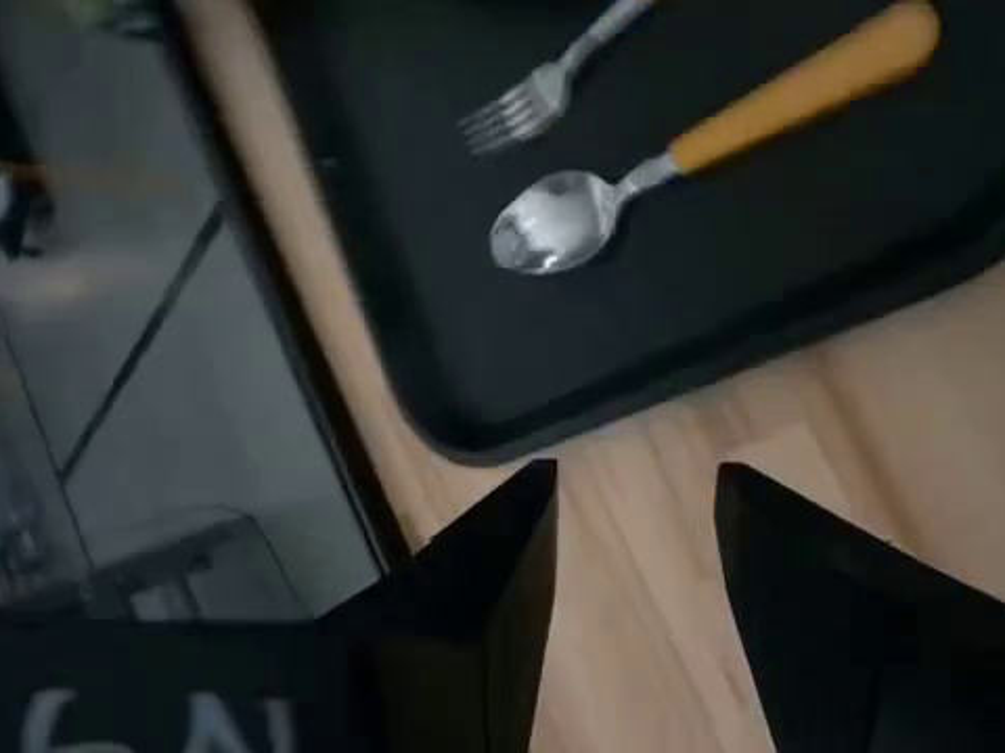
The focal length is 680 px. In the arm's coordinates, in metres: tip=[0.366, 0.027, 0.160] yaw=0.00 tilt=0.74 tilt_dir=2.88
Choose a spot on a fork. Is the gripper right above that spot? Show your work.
Fork: pixel (539, 88)
Where the gripper would land: (948, 370)
Offset right in the image ≈ -0.196 m
Offset up in the image ≈ 0.125 m
Image right, in the arm's axes = (cos(yaw), sin(yaw)) = (cos(0.00), sin(0.00)) = (1.000, 0.000)
Image up, in the arm's axes = (-sin(yaw), cos(yaw)) = (0.000, 1.000)
Move = offset right × image right + offset up × image up = -0.196 × (1.000, 0.000) + 0.125 × (0.000, 1.000) = (-0.196, 0.125) m
New position = tip + move = (0.366, 0.027) + (-0.196, 0.125) = (0.170, 0.152) m
Distance to move = √((-0.196)² + 0.125²) = 0.232 m
Lined up (within 0.02 m)? 0.232 ≥ 0.02, so no
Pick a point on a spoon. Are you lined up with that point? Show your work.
Spoon: pixel (708, 151)
Where the gripper would land: (948, 370)
Offset right in the image ≈ -0.096 m
Offset up in the image ≈ 0.084 m
Image right, in the arm's axes = (cos(yaw), sin(yaw)) = (cos(0.00), sin(0.00)) = (1.000, 0.000)
Image up, in the arm's axes = (-sin(yaw), cos(yaw)) = (0.000, 1.000)
Move = offset right × image right + offset up × image up = -0.096 × (1.000, 0.000) + 0.084 × (0.000, 1.000) = (-0.096, 0.084) m
New position = tip + move = (0.366, 0.027) + (-0.096, 0.084) = (0.270, 0.111) m
Distance to move = √((-0.096)² + 0.084²) = 0.128 m
Lined up (within 0.02 m)? 0.128 ≥ 0.02, so no
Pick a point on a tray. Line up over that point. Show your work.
Tray: pixel (918, 231)
Where the gripper would land: (948, 370)
Offset right in the image ≈ -0.013 m
Offset up in the image ≈ 0.049 m
Image right, in the arm's axes = (cos(yaw), sin(yaw)) = (cos(0.00), sin(0.00)) = (1.000, 0.000)
Image up, in the arm's axes = (-sin(yaw), cos(yaw)) = (0.000, 1.000)
Move = offset right × image right + offset up × image up = -0.013 × (1.000, 0.000) + 0.049 × (0.000, 1.000) = (-0.013, 0.049) m
New position = tip + move = (0.366, 0.027) + (-0.013, 0.049) = (0.353, 0.076) m
Distance to move = √((-0.013)² + 0.049²) = 0.051 m
Lined up to begin with (within 0.02 m)? 0.051 ≥ 0.02, so no
